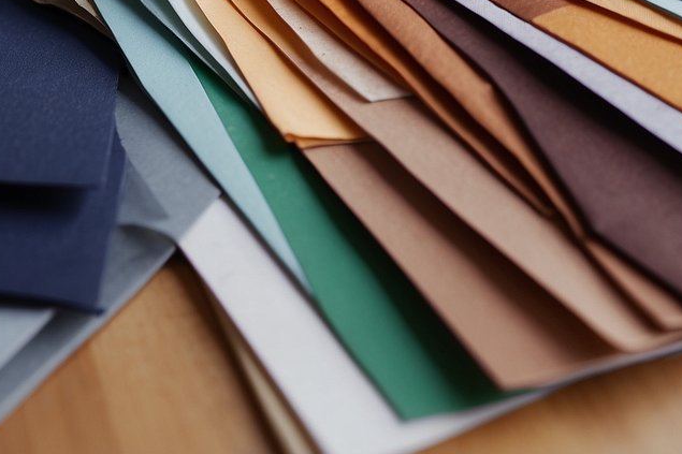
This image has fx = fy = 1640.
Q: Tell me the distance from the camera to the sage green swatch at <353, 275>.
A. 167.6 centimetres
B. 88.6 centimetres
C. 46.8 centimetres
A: C.
